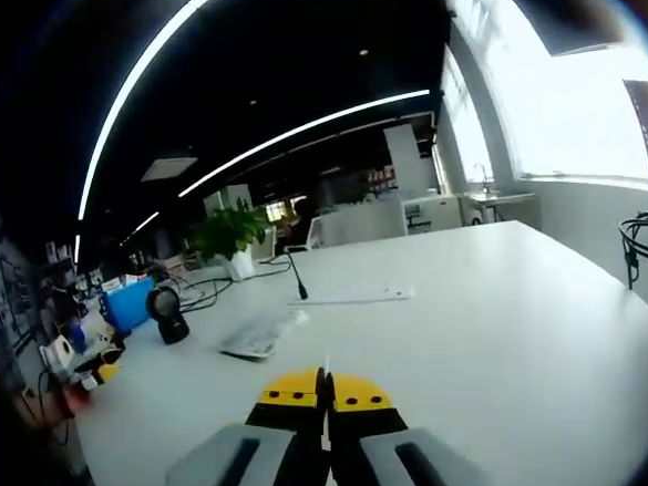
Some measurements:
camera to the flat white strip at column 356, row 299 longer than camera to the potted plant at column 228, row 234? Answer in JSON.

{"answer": false}

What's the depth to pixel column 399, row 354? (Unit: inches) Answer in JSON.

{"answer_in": 10.7}

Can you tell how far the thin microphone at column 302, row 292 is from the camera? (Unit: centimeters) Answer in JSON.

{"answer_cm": 54.9}

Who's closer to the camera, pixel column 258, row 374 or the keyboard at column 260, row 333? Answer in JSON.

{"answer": "pixel column 258, row 374"}

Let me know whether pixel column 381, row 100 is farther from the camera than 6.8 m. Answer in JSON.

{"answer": false}

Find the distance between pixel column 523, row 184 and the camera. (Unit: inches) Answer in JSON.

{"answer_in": 48.3}

